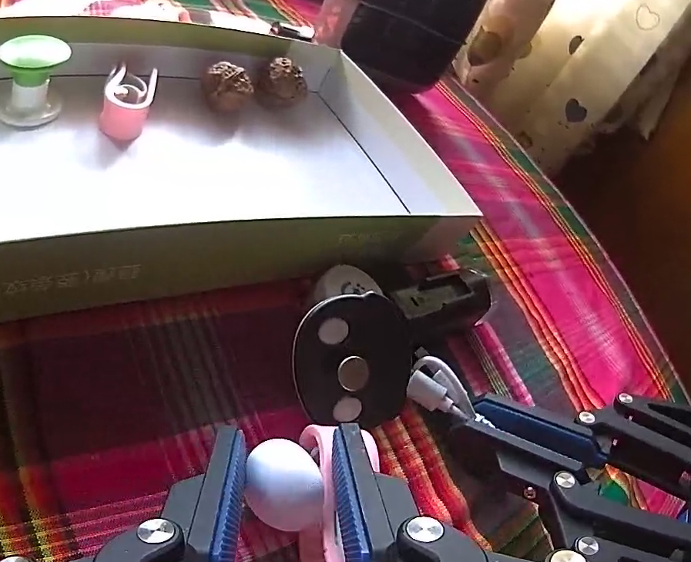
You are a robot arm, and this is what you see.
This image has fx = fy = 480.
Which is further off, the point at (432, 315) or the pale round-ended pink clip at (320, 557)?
The point at (432, 315).

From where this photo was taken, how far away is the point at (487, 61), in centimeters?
Around 50.4 cm.

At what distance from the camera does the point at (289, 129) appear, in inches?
Around 9.9 in.

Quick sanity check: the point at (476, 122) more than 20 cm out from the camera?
Yep.

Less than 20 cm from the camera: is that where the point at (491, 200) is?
Nope.

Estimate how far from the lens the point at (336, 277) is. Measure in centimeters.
Around 17.0 cm.

